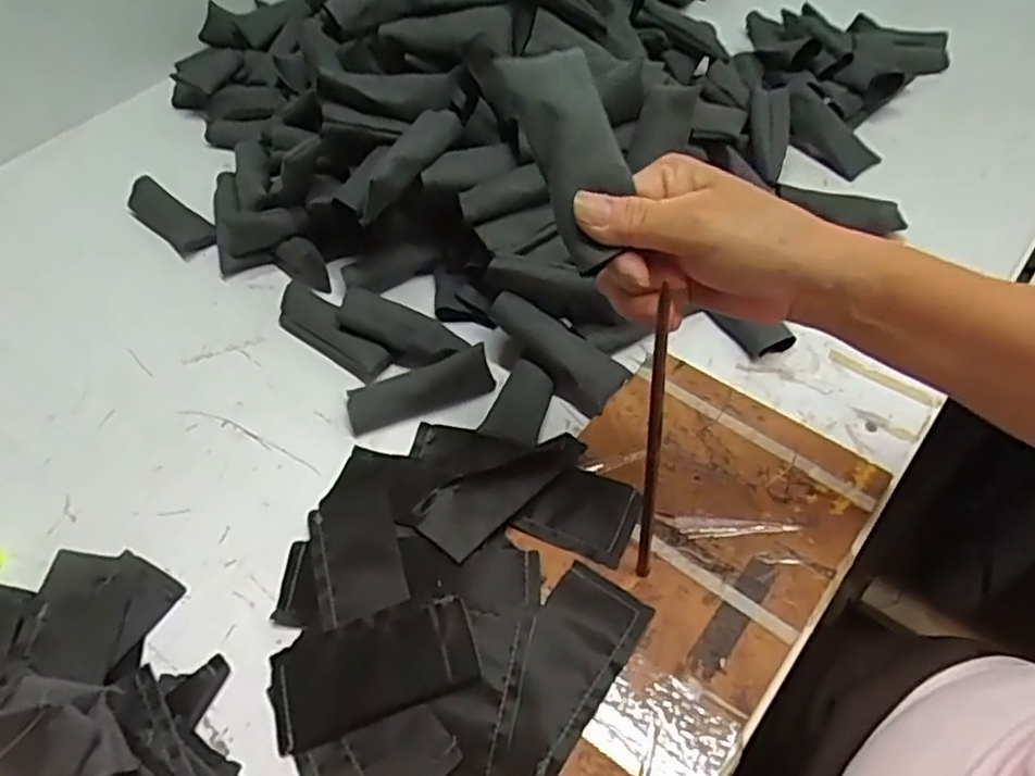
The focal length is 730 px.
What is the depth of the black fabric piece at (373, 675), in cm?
40.6
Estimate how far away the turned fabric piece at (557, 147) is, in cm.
33.1
